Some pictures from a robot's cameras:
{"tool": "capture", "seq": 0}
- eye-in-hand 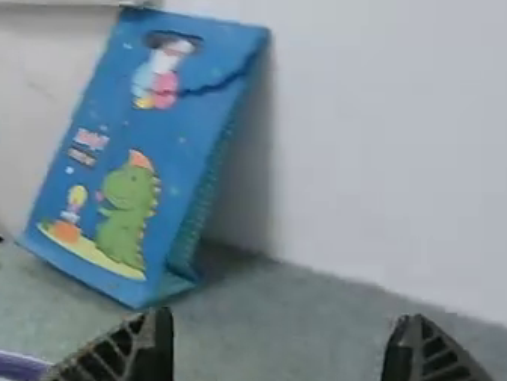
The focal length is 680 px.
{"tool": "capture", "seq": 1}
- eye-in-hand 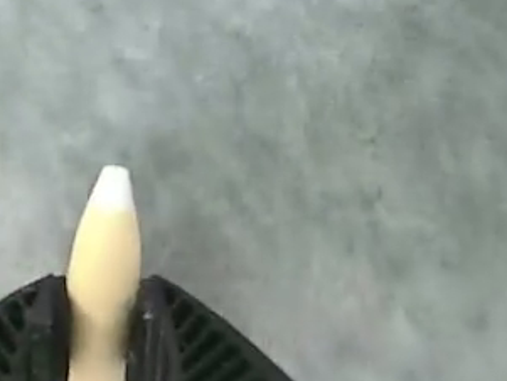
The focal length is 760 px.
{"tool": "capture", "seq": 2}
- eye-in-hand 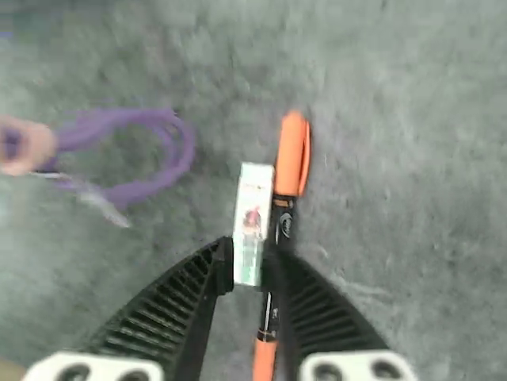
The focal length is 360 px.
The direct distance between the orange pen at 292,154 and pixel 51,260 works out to 148 millimeters.
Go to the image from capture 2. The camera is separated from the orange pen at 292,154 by 185 millimeters.
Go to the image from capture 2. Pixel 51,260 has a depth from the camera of 203 millimeters.
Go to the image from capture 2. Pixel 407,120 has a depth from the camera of 189 millimeters.
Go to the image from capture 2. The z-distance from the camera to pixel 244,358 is 186 millimeters.
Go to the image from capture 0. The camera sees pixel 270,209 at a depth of 640 millimeters.
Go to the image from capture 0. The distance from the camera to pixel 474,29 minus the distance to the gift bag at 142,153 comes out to -140 millimeters.
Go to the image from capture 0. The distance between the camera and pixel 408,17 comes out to 505 millimeters.
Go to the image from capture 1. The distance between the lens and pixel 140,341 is 120 millimeters.
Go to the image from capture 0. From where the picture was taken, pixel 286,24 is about 578 millimeters away.
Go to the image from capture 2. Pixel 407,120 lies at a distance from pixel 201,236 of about 126 millimeters.
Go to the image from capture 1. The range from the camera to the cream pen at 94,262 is 123 millimeters.
